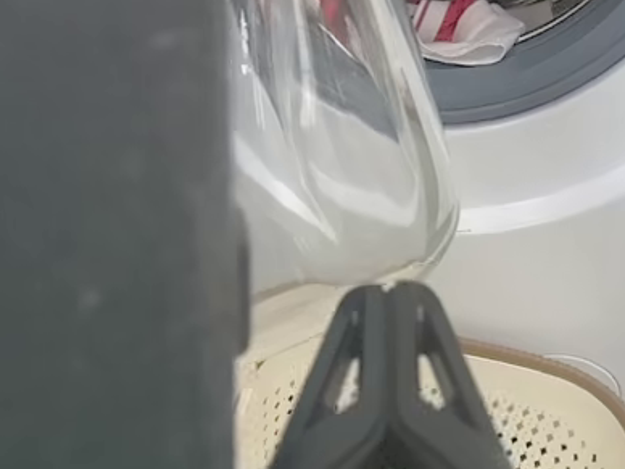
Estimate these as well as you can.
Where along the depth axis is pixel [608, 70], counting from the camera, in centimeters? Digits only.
48.7

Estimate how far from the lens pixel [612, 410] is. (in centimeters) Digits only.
57.4

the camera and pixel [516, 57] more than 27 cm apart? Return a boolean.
True

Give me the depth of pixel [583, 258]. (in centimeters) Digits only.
55.7

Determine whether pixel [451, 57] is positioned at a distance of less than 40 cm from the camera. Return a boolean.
False

